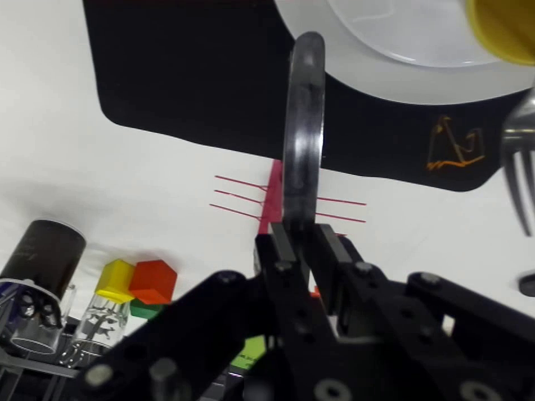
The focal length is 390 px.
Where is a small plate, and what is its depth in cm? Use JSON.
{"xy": [405, 34], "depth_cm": 24.2}
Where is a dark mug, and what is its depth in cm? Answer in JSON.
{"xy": [45, 253], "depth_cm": 52.9}
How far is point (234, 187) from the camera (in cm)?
43.1
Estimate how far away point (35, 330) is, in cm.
65.0
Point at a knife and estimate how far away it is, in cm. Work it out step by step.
Pixel: (304, 130)
Edge pixels: (297, 222), (311, 31)
Apparent span = √((311 - 297)² + (222 - 31)²) = 192 px
True span ≈ 7.9 cm
Depth = focal length · true span / apparent span = 390 · 7.9 / 192 = 16.0 cm
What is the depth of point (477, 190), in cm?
37.7
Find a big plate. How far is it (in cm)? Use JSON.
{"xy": [412, 85], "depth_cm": 27.1}
